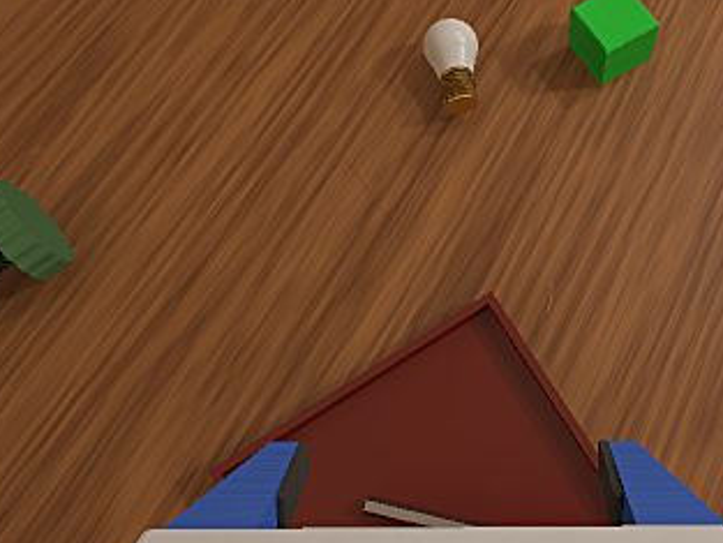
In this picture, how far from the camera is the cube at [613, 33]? 27 cm.
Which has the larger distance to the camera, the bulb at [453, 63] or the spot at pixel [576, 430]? The bulb at [453, 63].
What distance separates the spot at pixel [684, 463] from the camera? 25 cm.
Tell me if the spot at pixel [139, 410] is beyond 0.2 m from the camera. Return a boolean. True
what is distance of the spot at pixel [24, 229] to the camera 28 cm.
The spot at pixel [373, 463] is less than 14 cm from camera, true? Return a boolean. False
